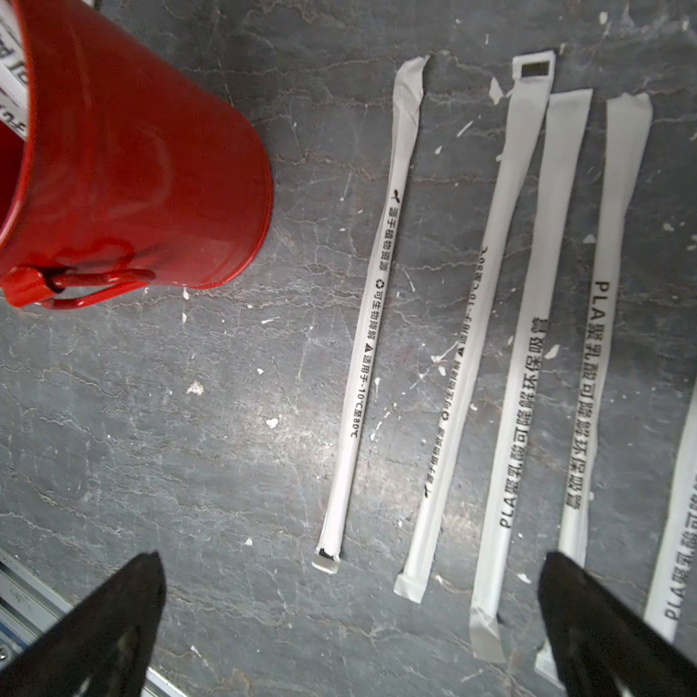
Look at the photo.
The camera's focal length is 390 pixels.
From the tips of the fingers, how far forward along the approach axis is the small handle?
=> 2.1 in.
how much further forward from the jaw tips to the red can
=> 2.6 in.
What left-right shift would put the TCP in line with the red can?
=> Left: 2.8 in.
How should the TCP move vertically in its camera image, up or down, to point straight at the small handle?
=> Up.
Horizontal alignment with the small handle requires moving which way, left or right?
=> Left.
